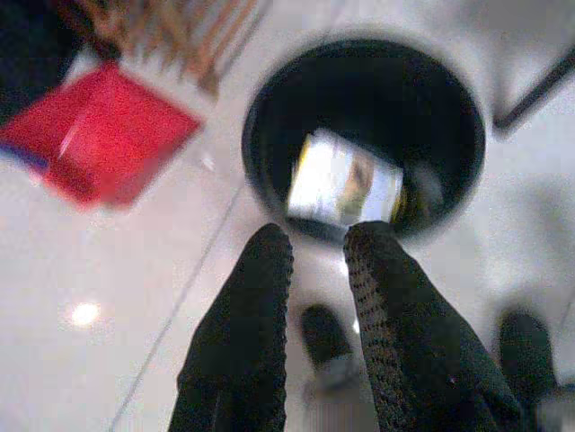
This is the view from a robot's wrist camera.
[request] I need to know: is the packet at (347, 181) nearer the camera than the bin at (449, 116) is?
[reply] No
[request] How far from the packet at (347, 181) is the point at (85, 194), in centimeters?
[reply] 45.9 cm
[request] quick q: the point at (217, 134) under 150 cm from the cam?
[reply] Yes
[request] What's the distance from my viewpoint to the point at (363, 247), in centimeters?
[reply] 8.9 cm
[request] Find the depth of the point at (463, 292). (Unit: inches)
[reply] 23.5 in
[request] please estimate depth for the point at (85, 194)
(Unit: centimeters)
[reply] 64.9 cm
